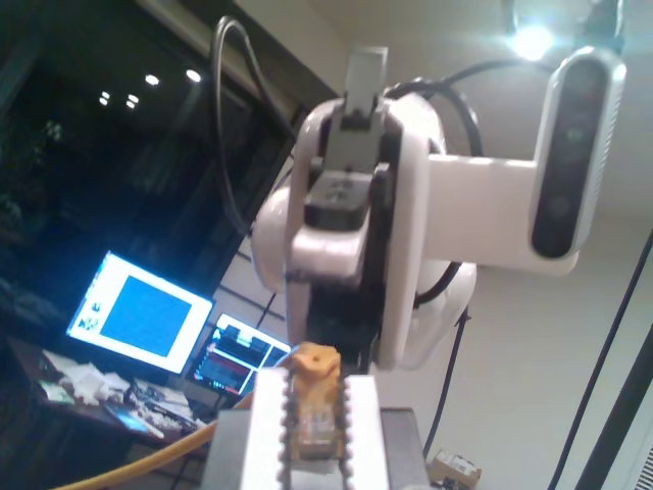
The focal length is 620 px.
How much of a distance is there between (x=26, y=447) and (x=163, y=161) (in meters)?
1.288

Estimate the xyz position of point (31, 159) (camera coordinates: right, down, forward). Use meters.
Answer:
(-1.066, -0.323, 2.255)

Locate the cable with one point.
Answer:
(313, 413)

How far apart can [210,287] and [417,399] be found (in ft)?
3.806

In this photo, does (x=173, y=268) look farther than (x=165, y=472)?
Yes

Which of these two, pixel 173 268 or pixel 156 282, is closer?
pixel 156 282

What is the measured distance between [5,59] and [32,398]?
4.328 feet

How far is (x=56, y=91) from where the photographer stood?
2.276m

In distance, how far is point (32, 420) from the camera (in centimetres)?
151.4

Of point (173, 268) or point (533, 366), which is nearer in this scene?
point (173, 268)

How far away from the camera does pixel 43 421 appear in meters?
1.528

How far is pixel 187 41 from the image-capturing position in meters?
2.411

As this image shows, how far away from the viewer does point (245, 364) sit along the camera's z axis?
7.383 ft

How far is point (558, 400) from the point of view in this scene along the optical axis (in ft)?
8.788

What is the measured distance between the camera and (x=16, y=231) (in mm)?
2262

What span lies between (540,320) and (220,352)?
5.012 feet

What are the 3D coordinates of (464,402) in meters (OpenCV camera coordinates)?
(0.651, 0.726, 2.971)

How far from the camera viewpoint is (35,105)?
224.4cm
